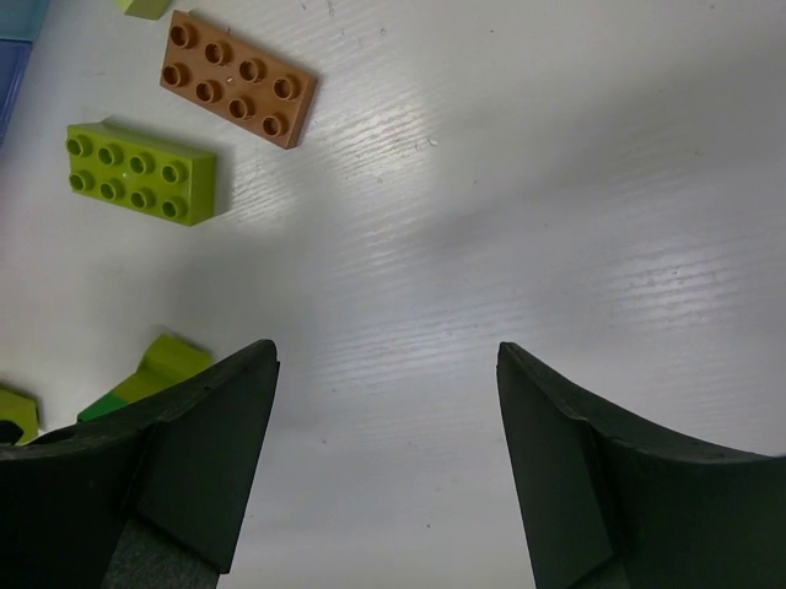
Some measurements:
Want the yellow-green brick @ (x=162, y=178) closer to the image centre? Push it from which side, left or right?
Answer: left
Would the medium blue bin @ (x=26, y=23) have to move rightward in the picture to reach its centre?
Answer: yes
